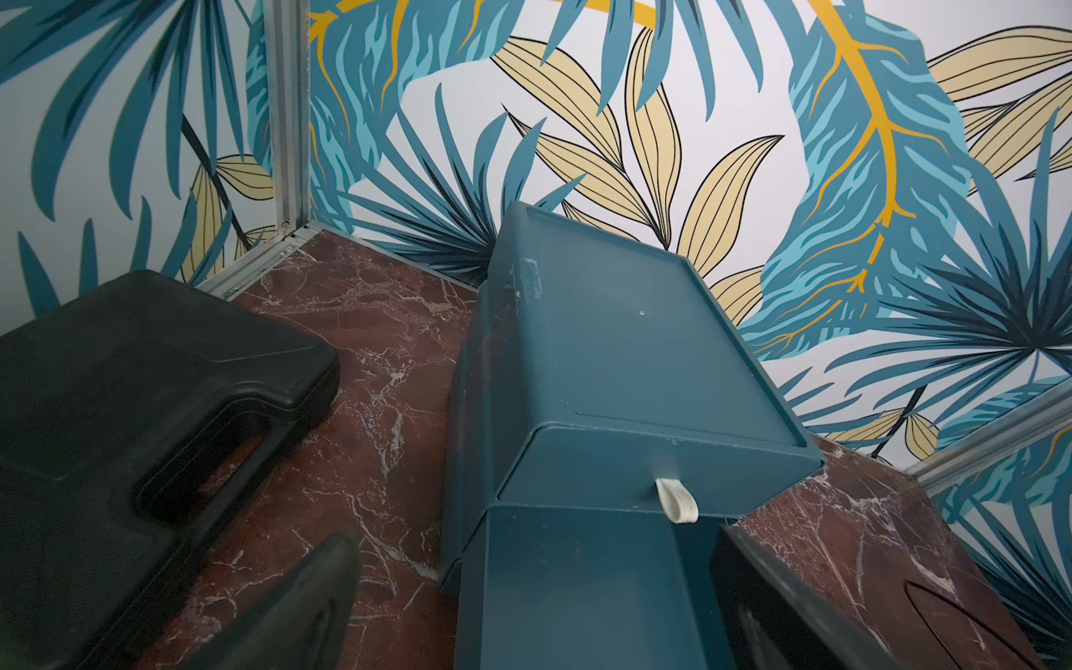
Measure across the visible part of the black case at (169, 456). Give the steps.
Real span: about 24.3 cm
Edges: (169, 279), (169, 617)
Apparent span = 617 - 279 = 338 px
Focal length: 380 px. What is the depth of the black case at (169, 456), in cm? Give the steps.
Depth = focal length * real span / apparent span = 380 * 24.3 / 338 = 27.3 cm
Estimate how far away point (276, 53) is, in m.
0.440
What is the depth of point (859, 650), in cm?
5.9
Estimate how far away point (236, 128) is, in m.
0.441
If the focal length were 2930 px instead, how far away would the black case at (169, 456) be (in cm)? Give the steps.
Depth = focal length * real span / apparent span = 2930 * 24.3 / 338 = 210.6 cm
